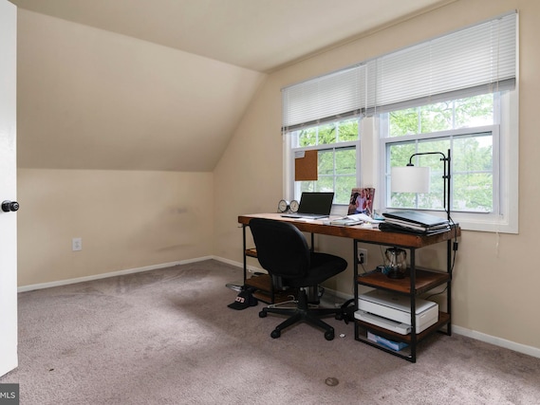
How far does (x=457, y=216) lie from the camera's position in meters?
2.36

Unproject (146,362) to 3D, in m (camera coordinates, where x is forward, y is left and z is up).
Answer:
(1.93, 0.72, -0.93)

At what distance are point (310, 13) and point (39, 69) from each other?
2.14 metres

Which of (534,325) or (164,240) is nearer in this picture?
(534,325)

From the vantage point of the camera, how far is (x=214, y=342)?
2.19m

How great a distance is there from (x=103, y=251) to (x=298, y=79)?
2.82m

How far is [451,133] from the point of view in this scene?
2.38 m

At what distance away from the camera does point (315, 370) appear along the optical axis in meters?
1.87

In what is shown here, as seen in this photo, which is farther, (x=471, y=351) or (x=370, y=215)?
(x=370, y=215)

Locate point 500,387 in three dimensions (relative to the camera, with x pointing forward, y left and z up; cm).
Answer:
(173, -115, -92)

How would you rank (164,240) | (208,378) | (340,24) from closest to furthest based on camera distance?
(208,378) → (340,24) → (164,240)

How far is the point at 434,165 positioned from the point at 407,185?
50cm

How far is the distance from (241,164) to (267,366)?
8.64 ft

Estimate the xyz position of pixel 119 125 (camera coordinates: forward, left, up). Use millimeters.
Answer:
(3372, 1535, 781)

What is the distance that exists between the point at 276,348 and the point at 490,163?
1815 mm

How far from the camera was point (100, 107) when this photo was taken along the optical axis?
3.13m

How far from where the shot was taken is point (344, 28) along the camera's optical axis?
267cm

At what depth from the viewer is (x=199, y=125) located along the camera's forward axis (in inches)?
153

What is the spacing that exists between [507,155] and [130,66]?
294 cm

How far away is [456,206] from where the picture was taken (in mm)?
2396

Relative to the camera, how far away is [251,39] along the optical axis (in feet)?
9.18

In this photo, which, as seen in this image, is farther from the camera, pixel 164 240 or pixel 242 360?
pixel 164 240

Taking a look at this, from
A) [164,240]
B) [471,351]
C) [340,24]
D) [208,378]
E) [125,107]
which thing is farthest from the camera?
[164,240]
